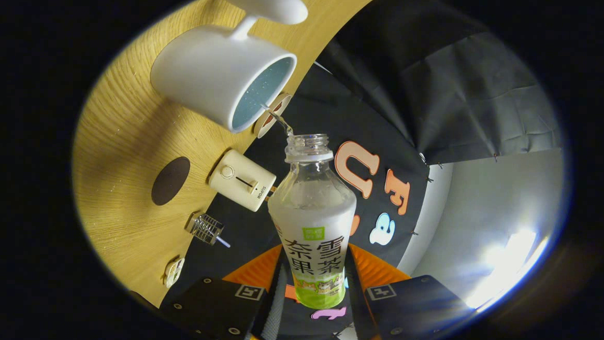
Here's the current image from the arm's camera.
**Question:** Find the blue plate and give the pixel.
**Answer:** There isn't a blue plate in this view.

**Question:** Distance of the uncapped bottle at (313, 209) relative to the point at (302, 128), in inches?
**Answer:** Looks like 30.8 inches.

